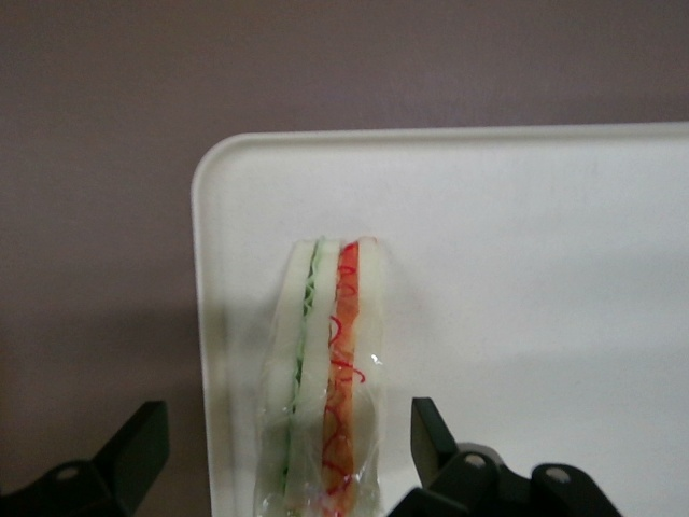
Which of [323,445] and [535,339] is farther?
[535,339]

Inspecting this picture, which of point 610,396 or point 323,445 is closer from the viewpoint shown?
point 323,445

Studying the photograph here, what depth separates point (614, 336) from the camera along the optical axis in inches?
9.98

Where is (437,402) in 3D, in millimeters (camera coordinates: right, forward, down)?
(56, 257, 85)

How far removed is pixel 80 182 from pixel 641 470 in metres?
0.388

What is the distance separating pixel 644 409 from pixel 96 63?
392 millimetres

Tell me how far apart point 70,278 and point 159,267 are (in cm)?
5.6

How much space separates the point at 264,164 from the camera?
0.246 meters

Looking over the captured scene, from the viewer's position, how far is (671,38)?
0.792 feet

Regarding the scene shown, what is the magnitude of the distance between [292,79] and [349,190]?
7.3 centimetres

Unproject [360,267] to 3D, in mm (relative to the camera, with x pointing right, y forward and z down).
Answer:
(7, 241, 2)

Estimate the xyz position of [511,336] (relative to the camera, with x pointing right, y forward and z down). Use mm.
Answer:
(100, 254, 44)

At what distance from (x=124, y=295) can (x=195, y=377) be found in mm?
66

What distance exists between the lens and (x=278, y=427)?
0.190 meters

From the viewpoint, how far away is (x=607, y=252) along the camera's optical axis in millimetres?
250

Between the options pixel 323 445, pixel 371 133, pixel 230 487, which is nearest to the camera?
pixel 323 445

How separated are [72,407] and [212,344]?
0.100 meters

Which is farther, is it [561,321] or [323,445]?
[561,321]

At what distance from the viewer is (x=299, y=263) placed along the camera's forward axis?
247 millimetres

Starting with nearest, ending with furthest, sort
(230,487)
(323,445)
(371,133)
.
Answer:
(323,445)
(371,133)
(230,487)

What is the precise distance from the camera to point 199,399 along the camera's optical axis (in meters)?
0.259

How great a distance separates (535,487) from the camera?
0.324 ft

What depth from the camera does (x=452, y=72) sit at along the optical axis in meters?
0.244
